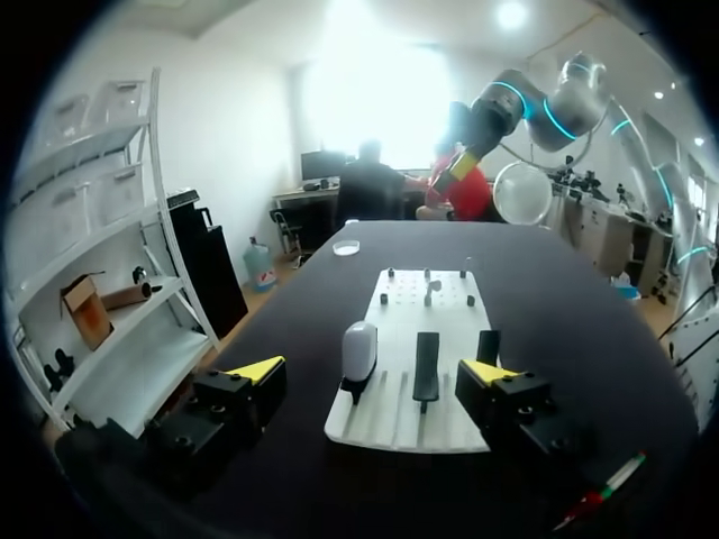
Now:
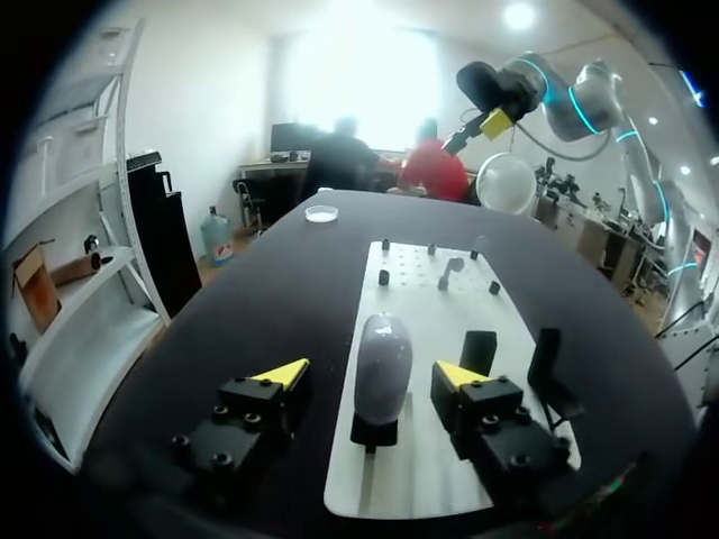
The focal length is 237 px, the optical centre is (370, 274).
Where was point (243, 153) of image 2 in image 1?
[276, 184]
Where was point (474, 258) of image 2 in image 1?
[463, 277]
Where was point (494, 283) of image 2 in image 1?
[470, 297]
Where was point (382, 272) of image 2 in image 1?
[382, 295]
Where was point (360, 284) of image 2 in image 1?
[366, 305]
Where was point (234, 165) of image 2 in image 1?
[269, 196]
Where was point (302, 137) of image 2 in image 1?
[331, 164]
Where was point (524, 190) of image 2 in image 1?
[540, 197]
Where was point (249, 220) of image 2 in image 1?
[289, 247]
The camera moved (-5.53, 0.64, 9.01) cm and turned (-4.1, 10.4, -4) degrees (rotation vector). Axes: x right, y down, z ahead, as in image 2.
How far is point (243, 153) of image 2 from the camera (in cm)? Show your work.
Match in image 1: (276, 184)
Lens distortion: too large to triangulate
Depth by eye ≈ 200.5 cm
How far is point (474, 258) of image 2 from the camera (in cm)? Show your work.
Match in image 1: (463, 277)
Lens distortion: too large to triangulate
Depth by eye ≈ 29.7 cm
